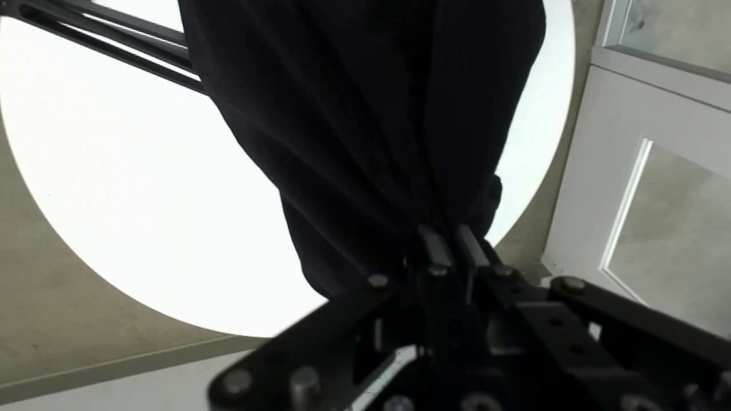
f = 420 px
depth of the spot at pixel (703, 238) (feet) ... 5
estimated depth of the spot at pixel (527, 265) (feet) ... 6
the spot at pixel (626, 274) camera depth (feet) ... 5
the spot at pixel (639, 95) farther than the spot at pixel (71, 243) by (feet) ... 2
depth to the spot at pixel (75, 73) (feet) ... 2
